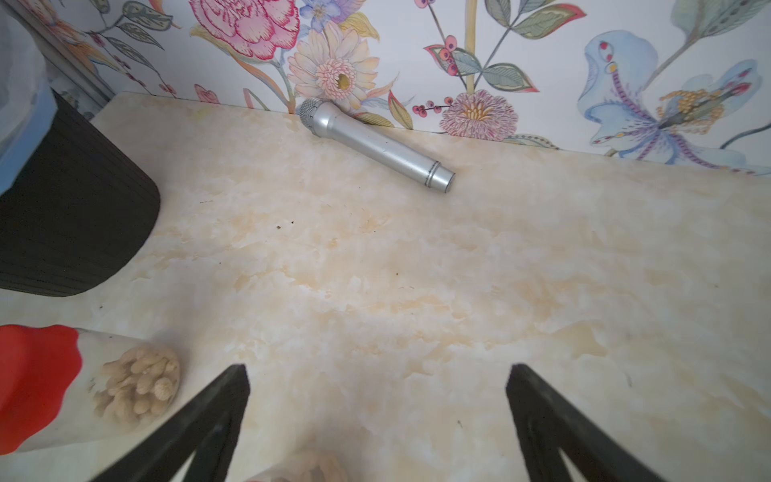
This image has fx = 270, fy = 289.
### Must the jar located at (86,385) go left or right to be in the horizontal centre of the picture?
Right.

### answer left or right: which way must the red lid located at (57,364) move to be horizontally centred in the image?
Right.

### The silver microphone located at (322,117) is where the red lid located at (57,364) needs to go. Does it have to move closer to the camera or farther from the camera?
Farther.

### which way vertically in the image should the gripper go to back away from the jar located at (86,385), down or up?
Up.

### quick one: does the silver microphone located at (322,117) move right or left to get to the red lid located at (57,364)?
Left.

